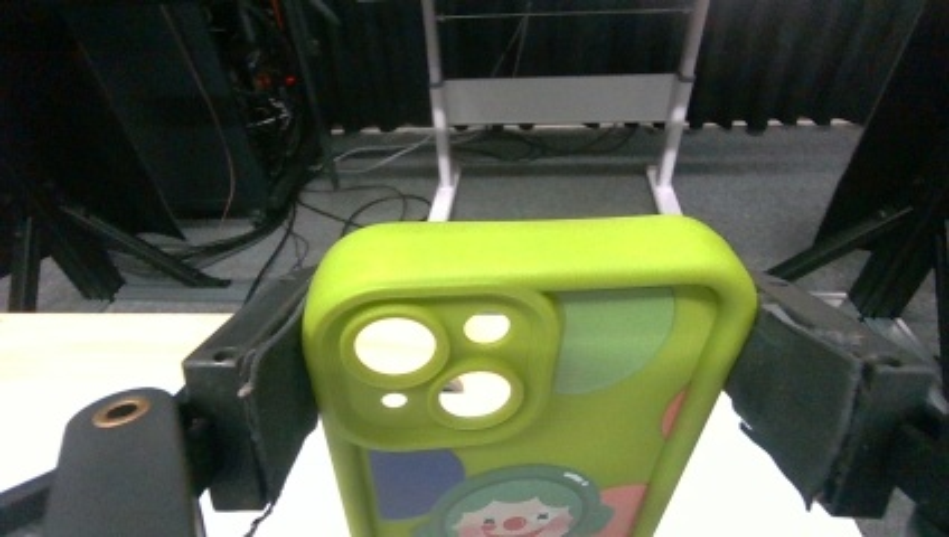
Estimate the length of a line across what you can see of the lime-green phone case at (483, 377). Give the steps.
True size ≈ 7.0 cm
Opposite edges: (312, 377), (724, 377)
Size in the image = 724 - 312 = 412 px
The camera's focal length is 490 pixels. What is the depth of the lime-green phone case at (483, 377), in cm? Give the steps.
Distance = focal length · true size / size in the image = 490 · 7.0 / 412 = 8.3 cm
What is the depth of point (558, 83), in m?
1.492
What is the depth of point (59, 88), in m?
1.107
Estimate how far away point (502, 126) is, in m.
2.086
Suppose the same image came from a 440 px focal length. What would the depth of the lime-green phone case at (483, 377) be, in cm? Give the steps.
Distance = focal length · true size / size in the image = 440 · 7.0 / 412 = 7.5 cm
